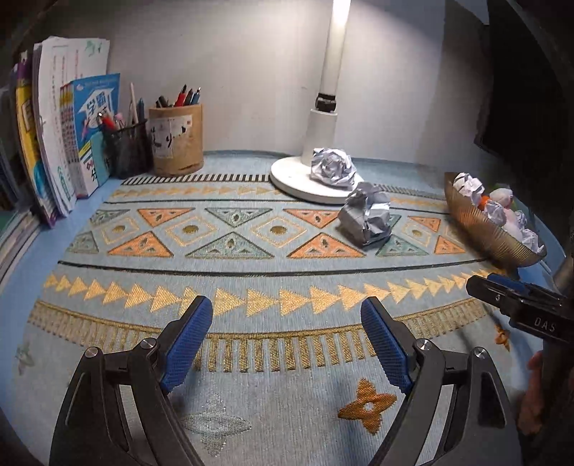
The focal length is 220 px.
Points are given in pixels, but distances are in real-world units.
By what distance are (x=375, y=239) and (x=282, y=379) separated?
0.18m

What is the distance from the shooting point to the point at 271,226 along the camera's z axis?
25.2 cm

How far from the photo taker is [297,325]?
0.16 meters

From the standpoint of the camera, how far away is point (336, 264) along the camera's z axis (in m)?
0.22

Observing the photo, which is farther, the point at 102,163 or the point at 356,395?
the point at 102,163

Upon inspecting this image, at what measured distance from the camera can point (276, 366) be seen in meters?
0.13

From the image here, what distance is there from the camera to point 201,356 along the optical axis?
0.422 ft

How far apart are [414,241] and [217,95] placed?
410 mm

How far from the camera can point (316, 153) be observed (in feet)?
1.00

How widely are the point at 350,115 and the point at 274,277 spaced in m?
0.37

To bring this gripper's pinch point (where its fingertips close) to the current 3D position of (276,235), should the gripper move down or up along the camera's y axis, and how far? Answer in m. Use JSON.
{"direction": "up", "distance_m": 0.039}

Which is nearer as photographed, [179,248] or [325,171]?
[179,248]

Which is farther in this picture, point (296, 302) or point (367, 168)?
point (367, 168)

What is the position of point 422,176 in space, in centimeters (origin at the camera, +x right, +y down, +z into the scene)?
(34.3, -15.5, 45.5)

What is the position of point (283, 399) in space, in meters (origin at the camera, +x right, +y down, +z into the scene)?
(0.000, 0.102, 0.113)

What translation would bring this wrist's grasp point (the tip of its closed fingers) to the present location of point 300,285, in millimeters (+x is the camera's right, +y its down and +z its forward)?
(14, 6, 60)

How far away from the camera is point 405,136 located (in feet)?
1.34

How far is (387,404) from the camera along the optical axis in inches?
4.28

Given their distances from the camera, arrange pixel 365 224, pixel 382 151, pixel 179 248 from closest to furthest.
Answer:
pixel 179 248 < pixel 365 224 < pixel 382 151

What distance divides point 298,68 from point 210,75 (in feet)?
0.53

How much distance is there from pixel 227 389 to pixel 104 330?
0.365 ft

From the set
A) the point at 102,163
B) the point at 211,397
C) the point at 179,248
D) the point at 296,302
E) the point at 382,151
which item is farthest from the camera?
the point at 382,151

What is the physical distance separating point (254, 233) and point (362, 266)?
121mm

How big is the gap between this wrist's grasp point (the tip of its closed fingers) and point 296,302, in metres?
0.05

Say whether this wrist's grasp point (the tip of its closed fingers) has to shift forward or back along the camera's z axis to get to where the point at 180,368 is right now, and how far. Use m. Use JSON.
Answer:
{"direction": "back", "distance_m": 0.061}

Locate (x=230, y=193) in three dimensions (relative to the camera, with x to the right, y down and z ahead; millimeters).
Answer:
(-77, -66, 304)

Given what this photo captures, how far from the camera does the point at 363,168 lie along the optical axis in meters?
0.44
